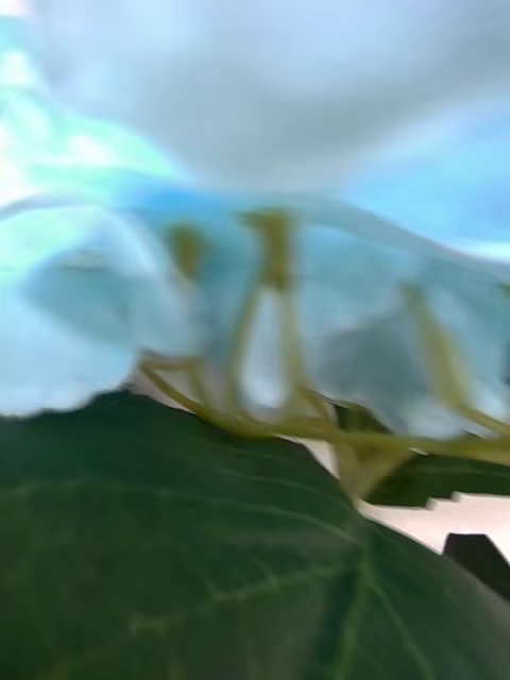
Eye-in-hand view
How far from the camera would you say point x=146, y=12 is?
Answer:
From the viewpoint of this photo, point x=146, y=12 is 11.9 cm away.
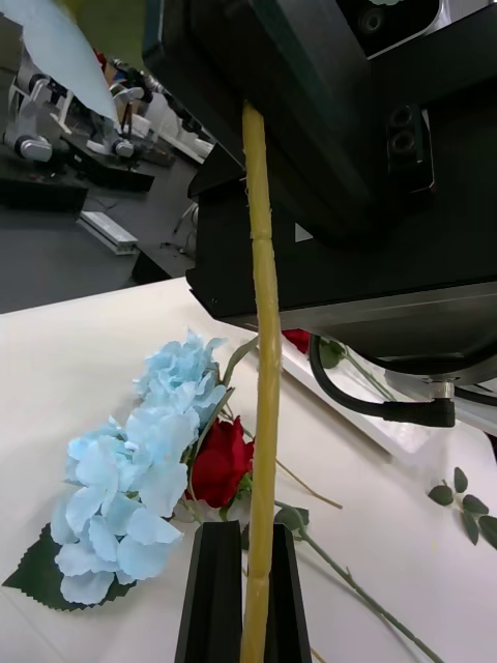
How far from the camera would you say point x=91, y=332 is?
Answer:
From the viewpoint of this photo, point x=91, y=332 is 53.0 cm away.
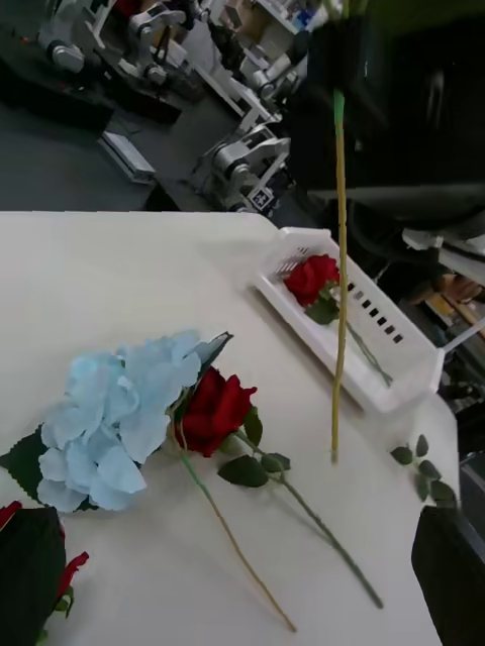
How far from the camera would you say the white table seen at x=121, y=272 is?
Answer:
From the viewpoint of this photo, the white table seen at x=121, y=272 is 51.6 cm away.
